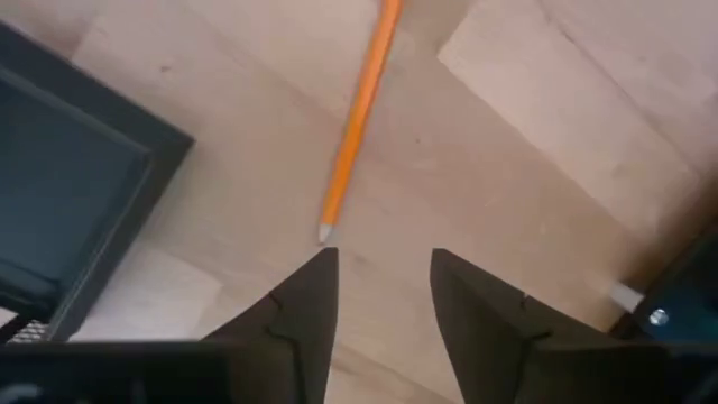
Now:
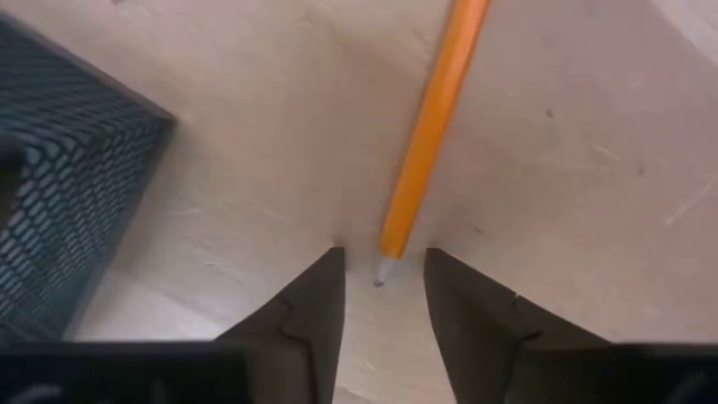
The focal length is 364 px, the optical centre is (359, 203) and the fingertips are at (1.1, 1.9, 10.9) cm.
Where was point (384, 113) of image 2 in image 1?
[323, 138]
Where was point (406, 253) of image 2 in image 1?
[339, 224]
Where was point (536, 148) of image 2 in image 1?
[412, 159]
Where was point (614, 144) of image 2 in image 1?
[455, 158]
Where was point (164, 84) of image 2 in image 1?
[189, 119]
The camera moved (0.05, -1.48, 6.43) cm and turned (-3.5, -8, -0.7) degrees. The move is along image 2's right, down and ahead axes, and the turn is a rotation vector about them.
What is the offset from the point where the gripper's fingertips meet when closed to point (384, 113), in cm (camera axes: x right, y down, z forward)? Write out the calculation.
Same point in image 1: (323, 138)
Lens distortion: small
With the camera's turn undone = (323, 138) rotated by (3.5, 8, 0.7) degrees = (375, 115)
Disparity in x = 375 - 384 = -9 px, too small to triangulate
Depth by eye ~ 9.3 cm
Right of the camera = (x - centre x) * depth / focal length = (384 - 359) * 9.3 / 364 = 0.6 cm
Down from the camera = (y - centre y) * depth / focal length = (113 - 203) * 9.3 / 364 = -2.3 cm
From the fingertips = (right, down, depth) - fingertips = (0.6, -2.3, 9.3) - (1.1, 1.9, 10.9) = (-0.5, -4.2, -1.6) cm
Would the fingertips close on that exact spot? no
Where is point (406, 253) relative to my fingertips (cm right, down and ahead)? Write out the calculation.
Same point in image 1: (339, 224)
Lens distortion: small
With the camera's turn undone = (339, 224) rotated by (3.5, 8, 0.7) degrees = (390, 202)
Disparity in y = 202 - 253 = -51 px
Pixels from centre = 202 - 203 = -1 px
Depth = (focal length * move down - pixels from centre * move ahead) / disparity = (364 * (-1.48) - (-1) * 6.43) / (-51) = (-538.72 - (-6.43)) / (-51) = -532.29 / (-51) = 10.4 cm
Right of the camera = (x - centre x) * depth / focal length = (406 - 359) * 10.4 / 364 = 1.3 cm
Down from the camera = (y - centre y) * depth / focal length = (253 - 203) * 10.4 / 364 = 1.4 cm
From the fingertips = (right, down, depth) - fingertips = (1.3, 1.4, 10.4) - (1.1, 1.9, 10.9) = (0.2, -0.5, -0.5) cm
Would the fingertips close on that exact spot? yes
